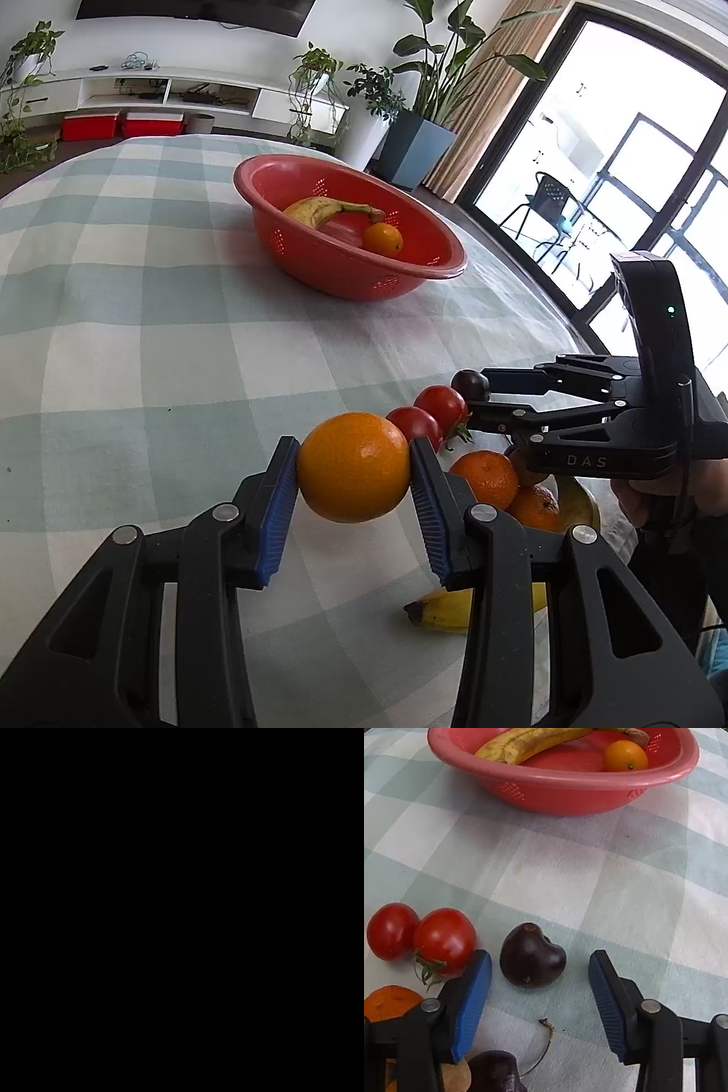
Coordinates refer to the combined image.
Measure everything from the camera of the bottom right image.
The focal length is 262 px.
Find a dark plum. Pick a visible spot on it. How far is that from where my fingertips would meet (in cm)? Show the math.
Where the fingertips would meet: at (541, 962), depth ≈ 12.9 cm
Dark plum: at (532, 960), depth ≈ 11.0 cm
Forward = object depth - fingertip depth = 11.0 - 12.9 = -1.9 cm
Right of the fingertips ≈ -0.4 cm
Down from the fingertips ≈ -0.6 cm
Distance = √(forward² + right² + down²) = √((-1.9)² + (-0.4)² + (-0.6)²) = 2.0 cm
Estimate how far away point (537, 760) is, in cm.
20.8
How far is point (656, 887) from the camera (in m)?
0.15
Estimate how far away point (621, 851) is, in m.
0.16
